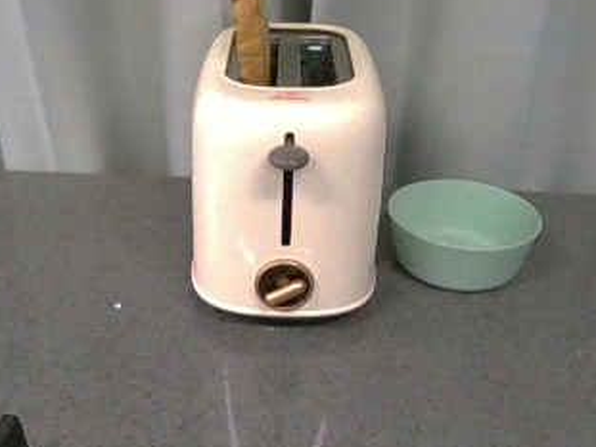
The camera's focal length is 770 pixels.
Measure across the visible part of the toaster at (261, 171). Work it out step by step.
Physical span ≈ 12.4 cm
Opposite edges: (192, 171), (382, 171)
Span in pixels = 382 - 192 = 190 px
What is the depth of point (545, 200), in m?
0.749
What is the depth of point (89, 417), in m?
0.469
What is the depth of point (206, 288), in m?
0.542
